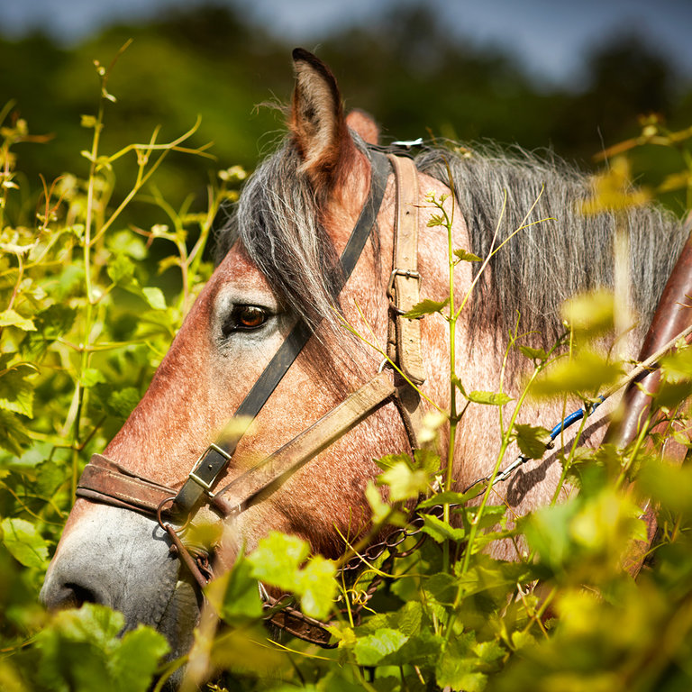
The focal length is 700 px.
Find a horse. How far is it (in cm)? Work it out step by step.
Location: (348, 344)
Edges: (41, 594), (570, 168)
Span in pixels = sqrt((570 - 41)**2 + (594 - 168)**2) = 679 px
Actual span ~ 85.7 cm
Distance from the camera = focal length * actual span / span in pixels = 700 * 85.7 / 679 = 88.4 cm
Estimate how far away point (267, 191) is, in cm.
91.3
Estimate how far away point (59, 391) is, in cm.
121.7
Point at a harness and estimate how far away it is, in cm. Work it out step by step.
Location: (321, 432)
Edges: (179, 556), (416, 170)
Span in pixels = sqrt((416 - 179)**2 + (556 - 170)**2) = 453 px
Actual span ~ 54.9 cm
Distance from the camera = focal length * actual span / span in pixels = 700 * 54.9 / 453 = 84.8 cm
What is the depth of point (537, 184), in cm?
102.0
